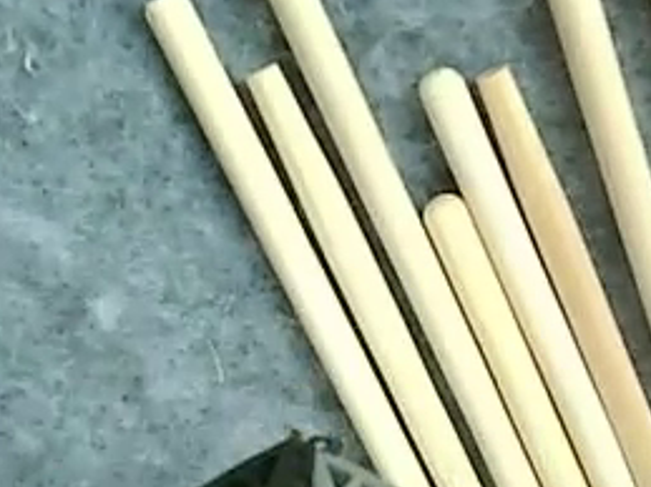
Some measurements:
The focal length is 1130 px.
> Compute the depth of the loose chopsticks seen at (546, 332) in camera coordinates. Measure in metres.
0.148
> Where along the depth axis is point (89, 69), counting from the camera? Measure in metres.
0.142
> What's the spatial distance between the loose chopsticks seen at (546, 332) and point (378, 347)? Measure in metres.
0.022
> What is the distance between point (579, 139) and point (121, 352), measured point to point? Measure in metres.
0.066
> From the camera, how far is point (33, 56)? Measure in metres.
0.142
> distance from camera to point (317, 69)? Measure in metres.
0.138
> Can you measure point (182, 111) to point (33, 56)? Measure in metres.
0.019
